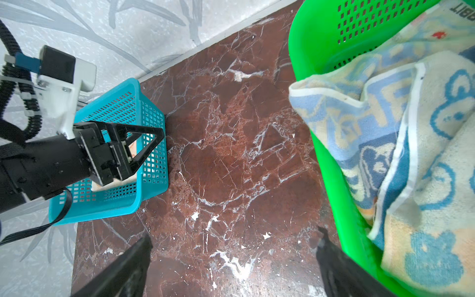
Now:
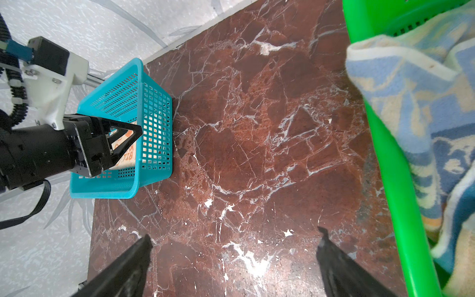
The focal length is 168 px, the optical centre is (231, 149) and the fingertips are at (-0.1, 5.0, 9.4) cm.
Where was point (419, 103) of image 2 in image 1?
[343, 123]
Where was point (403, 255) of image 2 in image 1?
[341, 237]
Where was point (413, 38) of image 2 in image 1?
[343, 73]
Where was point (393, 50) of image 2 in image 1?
[316, 90]
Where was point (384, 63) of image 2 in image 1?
[311, 99]
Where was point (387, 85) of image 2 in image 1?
[315, 114]
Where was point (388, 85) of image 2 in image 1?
[315, 114]
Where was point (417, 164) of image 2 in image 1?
[345, 168]
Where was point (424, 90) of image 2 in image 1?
[346, 114]
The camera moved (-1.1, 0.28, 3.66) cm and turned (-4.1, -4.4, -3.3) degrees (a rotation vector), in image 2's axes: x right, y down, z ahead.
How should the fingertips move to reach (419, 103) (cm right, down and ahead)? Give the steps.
Same point in image 1: (343, 123)
Lens distortion: small
Without the rotation = (343, 123) rotated by (4.1, 4.4, 3.3) degrees = (366, 116)
Disparity in x = 366 - 419 = -53 px
Pixels from centre = 366 - 231 = 135 px
Depth = (focal length × move right - pixels from centre × move ahead) / disparity = (168 × (-1.1) - 135 × 3.66) / (-53) = (-184.8 - 494.1) / (-53) = -678.9 / (-53) = 12.8 cm
Right of the camera ≈ 14.4 cm
Down from the camera ≈ -3.3 cm
From the fingertips = (right, down, depth) - fingertips = (14.4, -3.3, 12.8) - (-0.1, 5.0, 9.4) = (14.5, -8.3, 3.4) cm
Would closing now pinch that exact spot? no
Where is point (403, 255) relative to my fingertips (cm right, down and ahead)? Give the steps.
Same point in image 1: (341, 237)
Lens distortion: small
Without the rotation = (341, 237) rotated by (4.1, 4.4, 3.3) degrees = (351, 233)
Disparity in x = 351 - 403 = -52 px
Pixels from centre = 351 - 231 = 120 px
Depth = (focal length × move right - pixels from centre × move ahead) / disparity = (168 × (-1.1) - 120 × 3.66) / (-52) = (-184.8 - 439.2) / (-52) = -624 / (-52) = 12.0 cm
Right of the camera ≈ 12.4 cm
Down from the camera ≈ 7.1 cm
From the fingertips = (right, down, depth) - fingertips = (12.4, 7.1, 12.0) - (-0.1, 5.0, 9.4) = (12.5, 2.1, 2.6) cm
Would closing now pinch that exact spot? no
